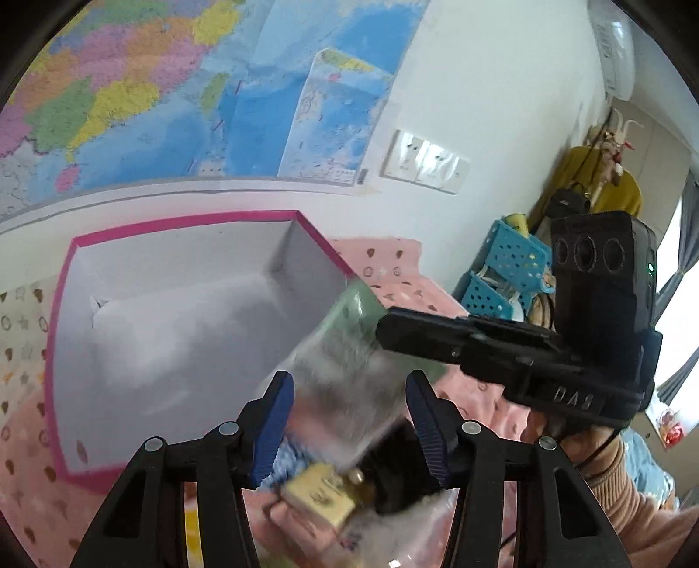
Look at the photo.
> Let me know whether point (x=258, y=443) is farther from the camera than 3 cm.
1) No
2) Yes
2) Yes
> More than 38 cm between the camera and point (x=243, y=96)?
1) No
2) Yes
1) No
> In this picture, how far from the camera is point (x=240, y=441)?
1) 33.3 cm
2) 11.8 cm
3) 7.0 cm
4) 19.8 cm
3) 7.0 cm
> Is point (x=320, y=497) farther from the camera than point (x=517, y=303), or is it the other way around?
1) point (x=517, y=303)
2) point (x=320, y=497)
1) point (x=517, y=303)
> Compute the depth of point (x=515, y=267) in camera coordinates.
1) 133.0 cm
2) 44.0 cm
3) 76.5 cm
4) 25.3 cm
3) 76.5 cm
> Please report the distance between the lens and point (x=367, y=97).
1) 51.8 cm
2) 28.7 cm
2) 28.7 cm
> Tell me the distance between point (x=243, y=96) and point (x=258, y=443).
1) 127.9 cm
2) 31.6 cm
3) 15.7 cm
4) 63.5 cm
2) 31.6 cm
